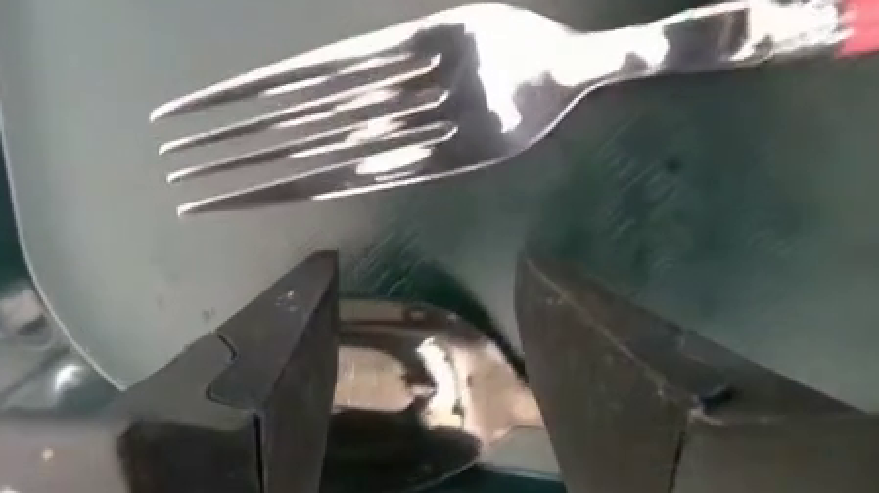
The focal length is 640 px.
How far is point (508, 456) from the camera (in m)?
0.12
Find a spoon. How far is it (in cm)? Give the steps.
Pixel: (435, 405)
Opposite edges: (439, 310), (439, 482)
Apparent size = 482 − 310 = 172 px
Physical size ≈ 3.1 cm
Depth = focal length × physical size ÷ apparent size = 640 × 3.1 ÷ 172 = 11.5 cm
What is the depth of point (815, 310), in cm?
10.0
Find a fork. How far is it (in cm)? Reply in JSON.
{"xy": [427, 96], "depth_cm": 11.3}
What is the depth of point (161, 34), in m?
0.13
